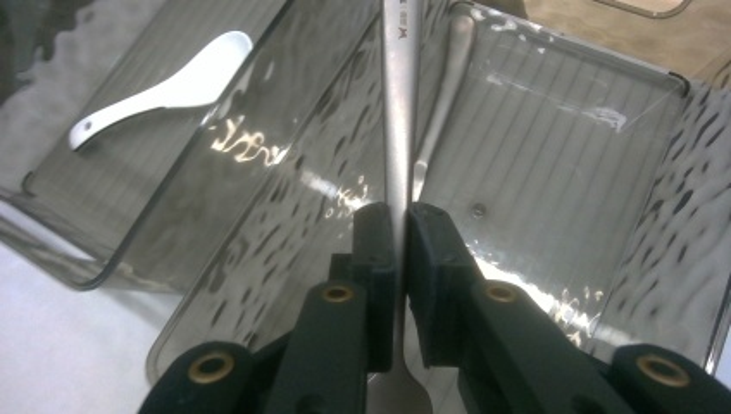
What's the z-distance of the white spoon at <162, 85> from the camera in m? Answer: 0.234 meters
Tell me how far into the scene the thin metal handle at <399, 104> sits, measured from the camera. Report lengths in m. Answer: 0.089 meters
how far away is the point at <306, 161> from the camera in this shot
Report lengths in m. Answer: 0.159 meters
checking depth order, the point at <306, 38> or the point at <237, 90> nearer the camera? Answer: the point at <237, 90>
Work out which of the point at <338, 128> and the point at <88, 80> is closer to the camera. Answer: the point at <338, 128>
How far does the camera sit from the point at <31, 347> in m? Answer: 0.211 meters
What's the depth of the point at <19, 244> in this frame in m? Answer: 0.146 meters
